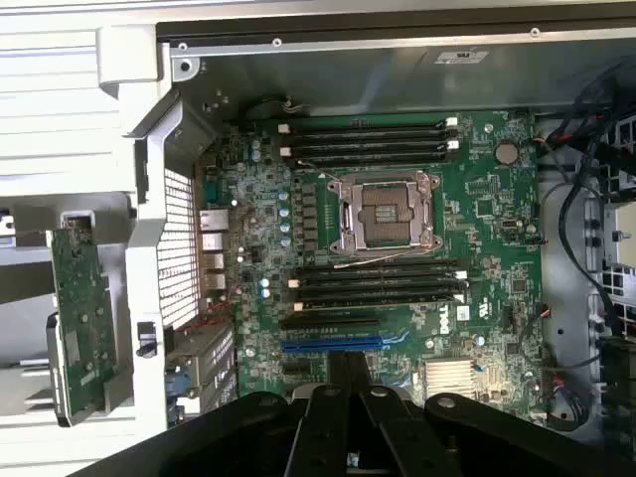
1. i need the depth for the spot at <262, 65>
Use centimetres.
Approx. 22.6cm.
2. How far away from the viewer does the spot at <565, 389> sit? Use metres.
Approx. 0.358m.
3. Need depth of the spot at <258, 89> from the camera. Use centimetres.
Approx. 27.8cm.
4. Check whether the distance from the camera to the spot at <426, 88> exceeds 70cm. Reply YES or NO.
NO.
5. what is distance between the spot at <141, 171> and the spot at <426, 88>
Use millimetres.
Approx. 212mm.
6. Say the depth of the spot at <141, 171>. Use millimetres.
Approx. 223mm.
